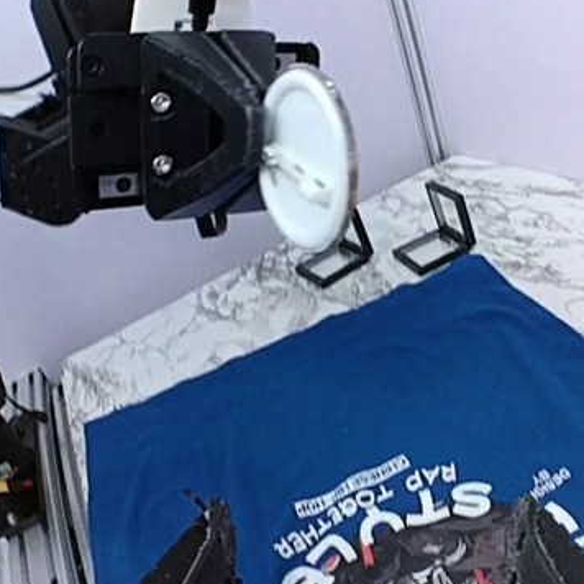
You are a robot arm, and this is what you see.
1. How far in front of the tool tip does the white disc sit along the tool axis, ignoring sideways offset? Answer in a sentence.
Along the gripper's pointing direction, the white disc lies ahead of the fingertips by 0.052 meters.
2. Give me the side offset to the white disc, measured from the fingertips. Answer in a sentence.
Lining my fingers up with the white disc takes a sideways move of 0.013 meters left.
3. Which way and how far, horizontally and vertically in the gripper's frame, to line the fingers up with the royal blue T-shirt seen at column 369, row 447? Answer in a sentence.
The sideways and vertical offset from the gripper's axis to the royal blue T-shirt seen at column 369, row 447 is 0.005 meters right and 0.238 meters down.
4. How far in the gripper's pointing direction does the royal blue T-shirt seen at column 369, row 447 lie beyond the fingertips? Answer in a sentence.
Measured along the approach axis, the fingertips are short of the royal blue T-shirt seen at column 369, row 447 by 0.251 meters.
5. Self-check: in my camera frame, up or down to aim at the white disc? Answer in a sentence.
In the camera picture, the jaws need to travel toward the white disc by going up.
